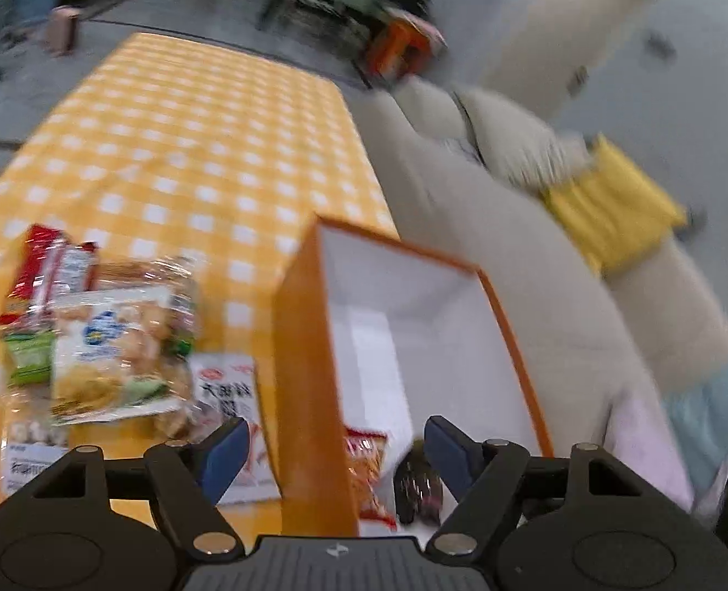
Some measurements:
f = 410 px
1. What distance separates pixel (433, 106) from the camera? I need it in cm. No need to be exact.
That's 119 centimeters.
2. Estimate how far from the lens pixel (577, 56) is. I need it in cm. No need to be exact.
Approximately 236 centimeters.
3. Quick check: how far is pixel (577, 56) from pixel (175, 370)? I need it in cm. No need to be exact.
That's roughly 328 centimeters.
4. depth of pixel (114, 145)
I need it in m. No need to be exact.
Pixel (114, 145) sits about 0.47 meters away.
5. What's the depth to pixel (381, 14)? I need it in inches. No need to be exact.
About 107 inches from the camera.
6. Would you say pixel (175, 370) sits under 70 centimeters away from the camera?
yes
